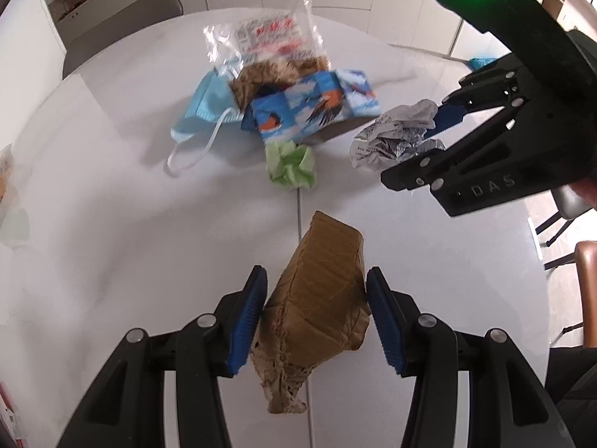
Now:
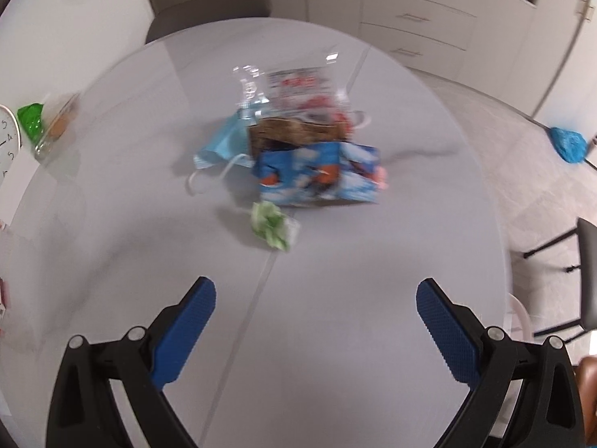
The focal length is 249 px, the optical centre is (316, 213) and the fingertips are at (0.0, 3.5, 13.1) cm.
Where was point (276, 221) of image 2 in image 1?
[296, 156]
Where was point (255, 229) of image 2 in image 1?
[272, 176]
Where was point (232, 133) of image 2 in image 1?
[208, 96]
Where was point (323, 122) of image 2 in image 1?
[307, 57]
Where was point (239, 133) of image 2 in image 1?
[216, 94]
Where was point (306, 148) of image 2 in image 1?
[298, 84]
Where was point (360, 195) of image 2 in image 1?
[369, 111]
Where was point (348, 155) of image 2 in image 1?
[344, 79]
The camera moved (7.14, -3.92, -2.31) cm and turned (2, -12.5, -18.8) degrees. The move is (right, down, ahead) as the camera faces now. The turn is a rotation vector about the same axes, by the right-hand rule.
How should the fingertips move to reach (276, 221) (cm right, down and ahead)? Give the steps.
Same point in image 1: (296, 156)
Lens distortion: small
Without the rotation = (296, 156) rotated by (-2, 12.5, 18.8) degrees = (368, 170)
Disparity in x = 368 - 276 = 92 px
Pixels from centre = 368 - 316 = 52 px
Depth = (focal length · move right - pixels from centre · move ahead) / disparity = (249 · 7.14 - 52 · (-2.31)) / 92 = (1777.86 - (-120.12)) / 92 = 1897.98 / 92 = 20.6 cm
Right of the camera = (x - centre x) · depth / focal length = (276 - 316) · 20.6 / 249 = -3.3 cm
Down from the camera = (y - centre y) · depth / focal length = (221 - 213) · 20.6 / 249 = 0.7 cm
From the fingertips = (right, down, depth) - fingertips = (-3.3, 0.7, 20.6) - (0.0, 3.5, 13.1) = (-3.3, -2.8, 7.5) cm
Between the fingers? no
